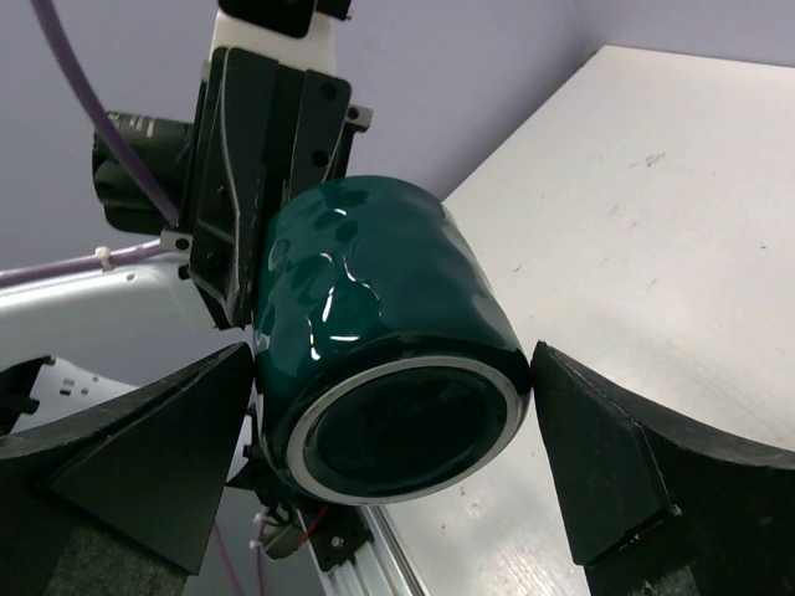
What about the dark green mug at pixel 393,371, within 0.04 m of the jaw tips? yes
